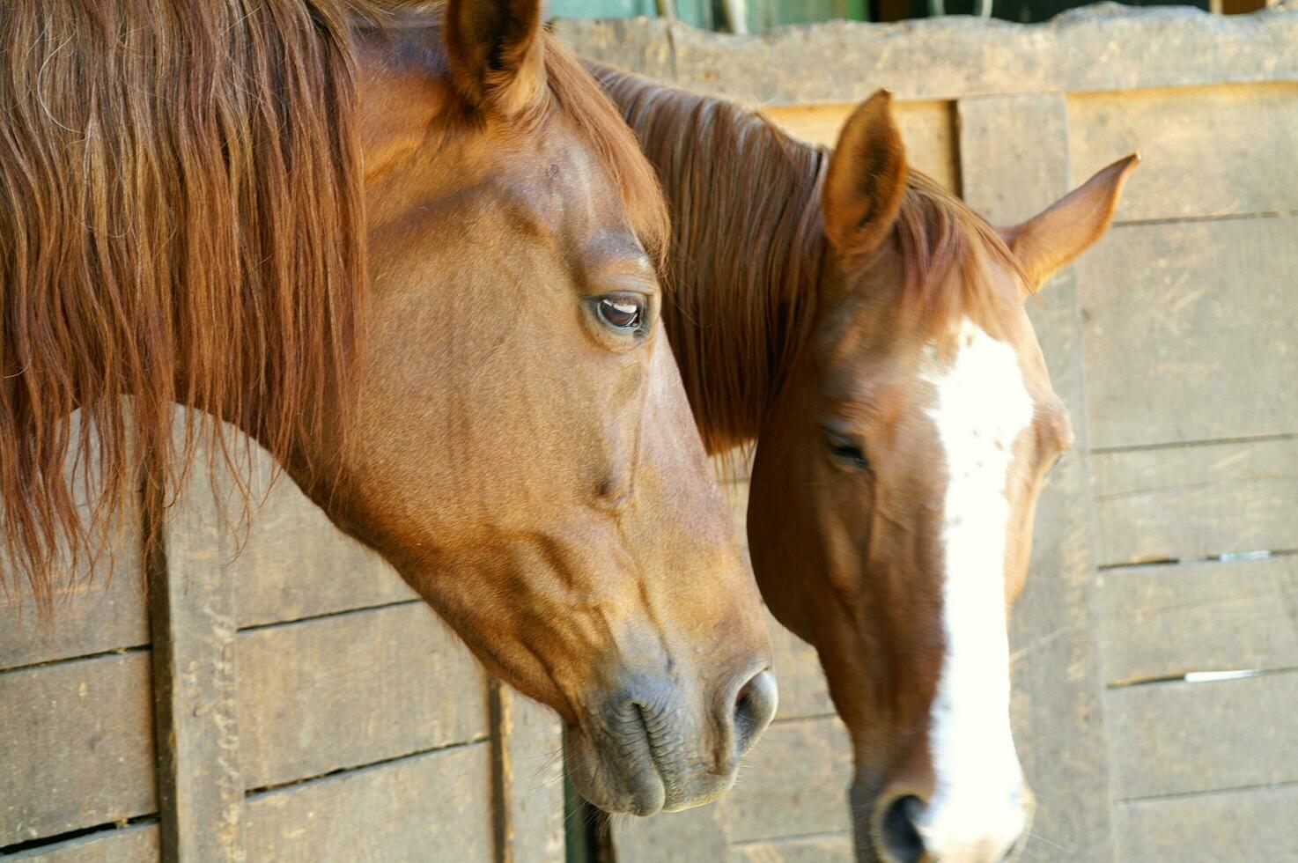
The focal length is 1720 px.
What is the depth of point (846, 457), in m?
1.55
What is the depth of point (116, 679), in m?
1.65
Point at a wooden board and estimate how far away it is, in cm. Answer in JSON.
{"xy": [194, 676], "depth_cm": 167.6}
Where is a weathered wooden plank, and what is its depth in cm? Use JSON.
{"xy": [1065, 520], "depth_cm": 206.0}
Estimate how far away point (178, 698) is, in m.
1.66
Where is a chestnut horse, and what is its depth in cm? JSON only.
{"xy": [873, 430], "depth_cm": 152.3}
